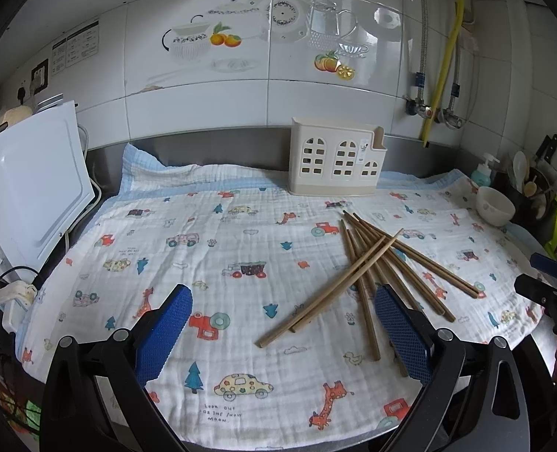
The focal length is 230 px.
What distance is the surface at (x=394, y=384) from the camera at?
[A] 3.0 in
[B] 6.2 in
B
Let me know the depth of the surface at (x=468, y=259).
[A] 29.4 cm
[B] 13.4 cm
A
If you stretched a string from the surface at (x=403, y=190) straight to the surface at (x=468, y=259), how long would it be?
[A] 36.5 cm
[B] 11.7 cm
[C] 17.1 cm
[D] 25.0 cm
D
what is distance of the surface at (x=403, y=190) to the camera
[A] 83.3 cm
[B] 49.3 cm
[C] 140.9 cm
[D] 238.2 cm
B
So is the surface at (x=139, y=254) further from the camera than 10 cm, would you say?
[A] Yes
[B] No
A
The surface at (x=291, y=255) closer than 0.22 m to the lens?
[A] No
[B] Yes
A
